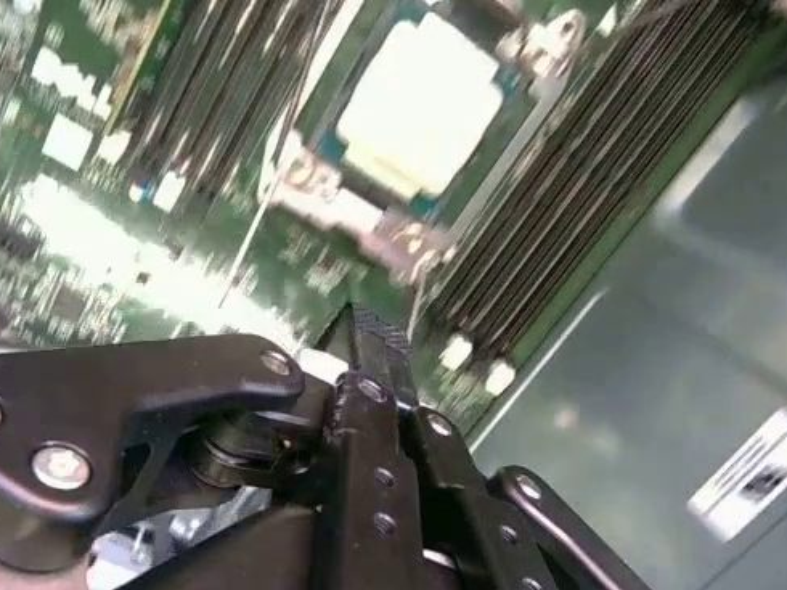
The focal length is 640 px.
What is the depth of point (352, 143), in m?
0.212
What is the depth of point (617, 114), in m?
0.217
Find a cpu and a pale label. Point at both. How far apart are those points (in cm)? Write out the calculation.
Cpu: at (426, 105), depth ≈ 20.7 cm
Pale label: at (757, 468), depth ≈ 14.9 cm
Difference across the image ≈ 13.1 cm
Depth difference = 20.7 - 14.9 = 5.8 cm
Straight-line distance = √(difference across the image² + depth difference²) = √(13.1² + 5.8²) = 14.3 cm
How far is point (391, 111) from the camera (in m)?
0.208
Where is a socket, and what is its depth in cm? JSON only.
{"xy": [326, 172], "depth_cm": 21.8}
